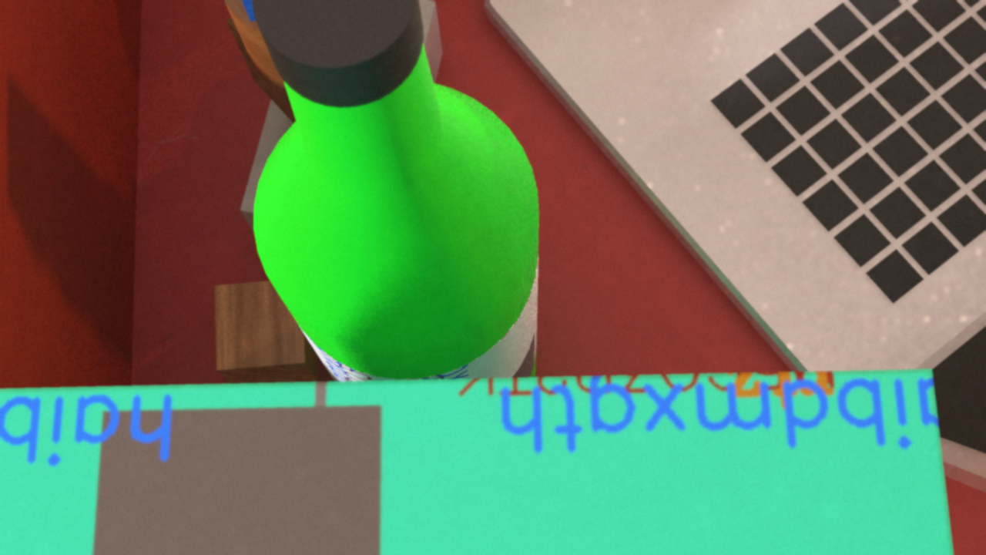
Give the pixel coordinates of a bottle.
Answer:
[394, 203]

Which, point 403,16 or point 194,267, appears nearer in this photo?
point 403,16

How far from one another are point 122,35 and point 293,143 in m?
0.266

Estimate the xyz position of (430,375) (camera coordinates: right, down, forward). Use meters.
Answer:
(-0.018, 0.028, 0.369)

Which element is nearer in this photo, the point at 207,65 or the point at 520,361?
the point at 520,361

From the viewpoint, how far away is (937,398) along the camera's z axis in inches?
18.79

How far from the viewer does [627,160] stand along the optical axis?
1.757 ft

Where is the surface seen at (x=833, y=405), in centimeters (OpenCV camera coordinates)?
(5.4, 2.0, 20.6)

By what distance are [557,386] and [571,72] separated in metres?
0.356

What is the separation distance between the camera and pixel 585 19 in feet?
1.821

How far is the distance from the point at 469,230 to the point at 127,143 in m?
0.273

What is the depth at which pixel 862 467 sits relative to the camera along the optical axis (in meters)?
0.203

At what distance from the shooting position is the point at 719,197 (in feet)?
1.739

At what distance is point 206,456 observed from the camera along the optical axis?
20.6 cm

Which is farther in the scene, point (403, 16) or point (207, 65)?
point (207, 65)

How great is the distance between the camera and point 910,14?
55.1 cm

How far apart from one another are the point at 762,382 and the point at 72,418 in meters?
0.110

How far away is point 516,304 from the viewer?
1.177 ft
